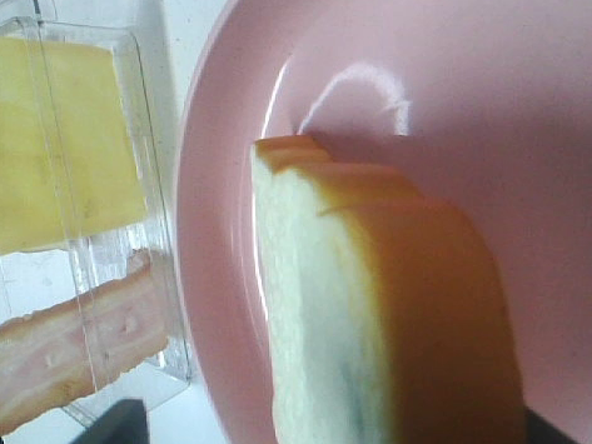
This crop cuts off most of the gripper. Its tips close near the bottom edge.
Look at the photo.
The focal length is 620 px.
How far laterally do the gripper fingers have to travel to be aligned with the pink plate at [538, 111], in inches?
right by 2.3 inches

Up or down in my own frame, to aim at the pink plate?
up

